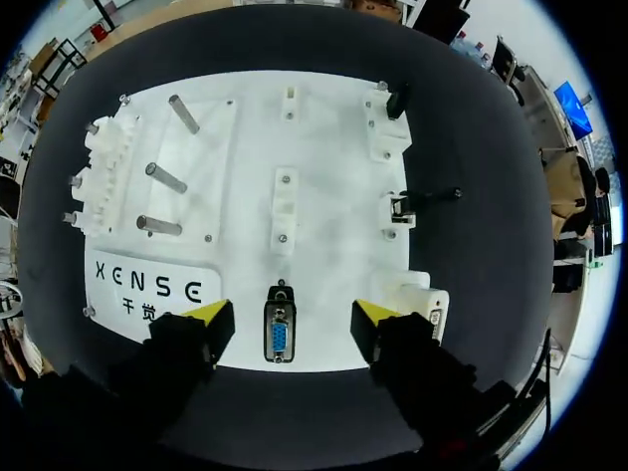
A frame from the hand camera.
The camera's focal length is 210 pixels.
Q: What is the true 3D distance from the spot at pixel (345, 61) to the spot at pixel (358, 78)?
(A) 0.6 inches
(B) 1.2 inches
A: B
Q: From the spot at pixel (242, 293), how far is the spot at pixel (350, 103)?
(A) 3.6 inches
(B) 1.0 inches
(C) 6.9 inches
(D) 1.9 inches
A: C
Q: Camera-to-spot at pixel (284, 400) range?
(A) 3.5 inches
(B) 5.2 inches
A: B
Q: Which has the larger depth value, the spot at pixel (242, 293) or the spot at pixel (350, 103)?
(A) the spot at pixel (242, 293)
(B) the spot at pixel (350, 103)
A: B
